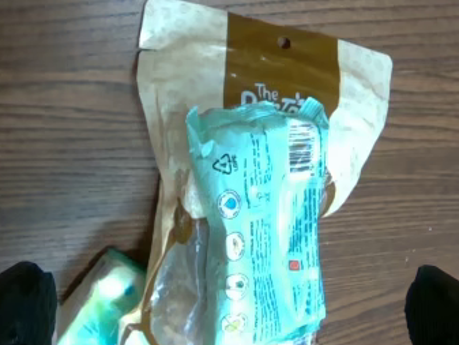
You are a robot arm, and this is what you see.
(1) how much further does the gripper need to advance to be level with the small green packet located at 256,145
A rough figure will do.
Solution: 4 inches
(2) Is my end effector aligned on the small green packet located at 256,145 inside 2 inches?
1: Yes 2: No
Solution: 1: Yes
